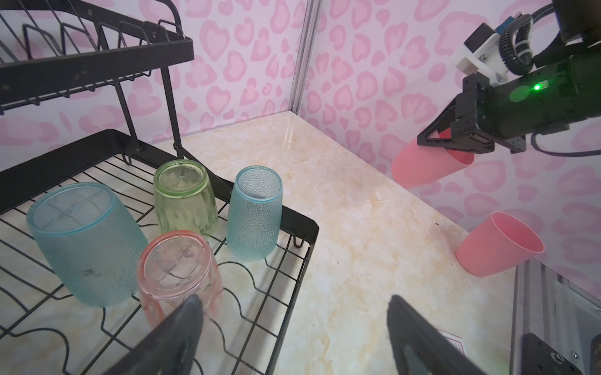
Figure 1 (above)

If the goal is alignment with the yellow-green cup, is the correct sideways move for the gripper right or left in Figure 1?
Left.
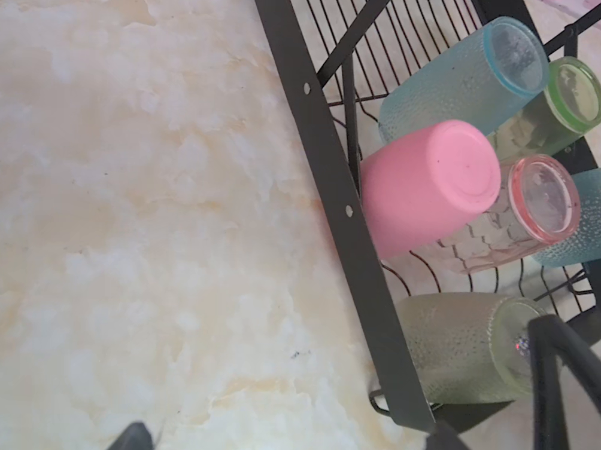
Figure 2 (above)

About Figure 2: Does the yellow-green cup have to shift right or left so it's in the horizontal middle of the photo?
Left.
